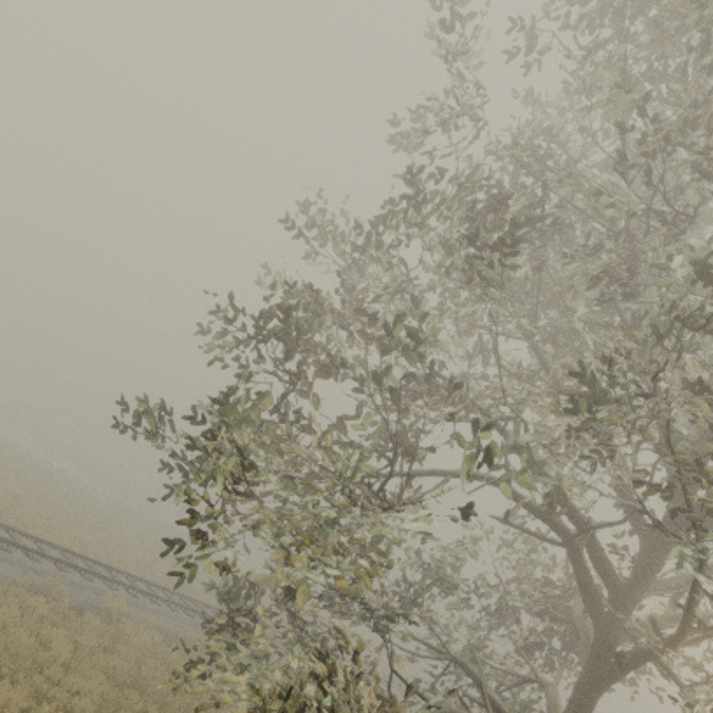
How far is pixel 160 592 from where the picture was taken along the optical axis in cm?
2167

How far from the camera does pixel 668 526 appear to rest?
30.8 ft

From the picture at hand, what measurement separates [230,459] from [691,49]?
6.89 metres

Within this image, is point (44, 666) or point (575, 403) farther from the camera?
point (44, 666)

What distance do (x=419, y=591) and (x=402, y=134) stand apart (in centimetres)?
933

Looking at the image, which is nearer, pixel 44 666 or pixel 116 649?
pixel 44 666

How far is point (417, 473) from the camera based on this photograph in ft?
27.7

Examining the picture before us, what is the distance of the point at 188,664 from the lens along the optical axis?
33.6 feet

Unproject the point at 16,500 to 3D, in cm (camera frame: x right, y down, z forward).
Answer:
(-1527, 647, 2307)

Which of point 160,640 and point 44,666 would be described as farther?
point 160,640

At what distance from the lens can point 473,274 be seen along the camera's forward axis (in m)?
7.04

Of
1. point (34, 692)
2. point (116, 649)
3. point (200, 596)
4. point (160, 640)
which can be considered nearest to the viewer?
point (34, 692)

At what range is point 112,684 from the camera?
1174 centimetres

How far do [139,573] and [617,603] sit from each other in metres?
22.8

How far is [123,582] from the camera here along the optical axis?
18.6 meters

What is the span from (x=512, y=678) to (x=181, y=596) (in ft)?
48.5

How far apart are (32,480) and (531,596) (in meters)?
29.3

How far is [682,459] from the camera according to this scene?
5.81m

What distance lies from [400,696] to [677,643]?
33.8m

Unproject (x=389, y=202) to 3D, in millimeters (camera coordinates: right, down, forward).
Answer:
(407, -2108, 8037)

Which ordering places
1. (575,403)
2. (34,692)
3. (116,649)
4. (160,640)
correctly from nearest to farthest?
(575,403) → (34,692) → (116,649) → (160,640)
